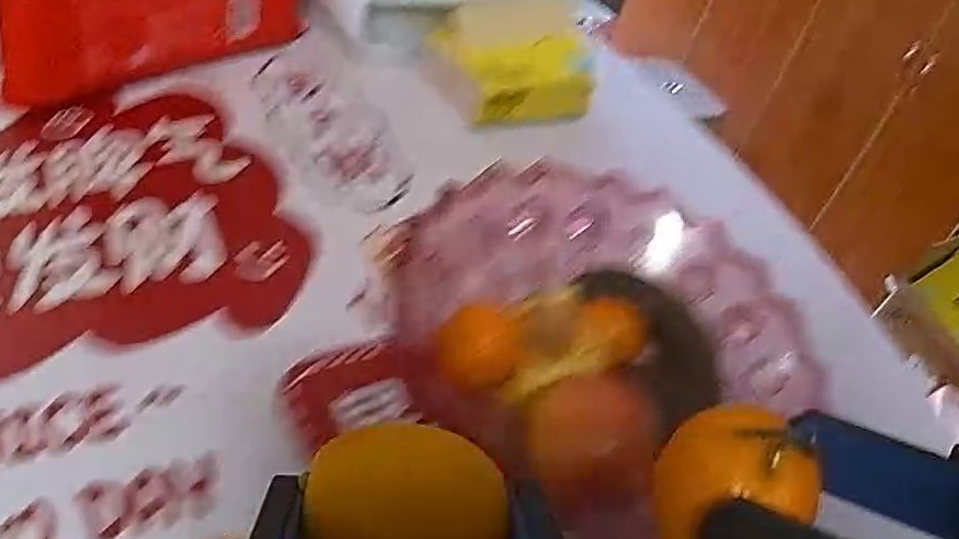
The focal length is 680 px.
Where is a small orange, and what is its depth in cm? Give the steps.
Pixel: (481, 339)
Edges: (435, 347), (521, 347)
Span in the image = 521 - 435 = 86 px
Real span ≈ 4.1 cm
Distance from the camera = focal length · real span / span in the image = 680 · 4.1 / 86 = 32.4 cm
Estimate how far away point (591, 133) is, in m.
0.593
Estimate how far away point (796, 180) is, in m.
1.706
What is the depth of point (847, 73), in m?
1.445
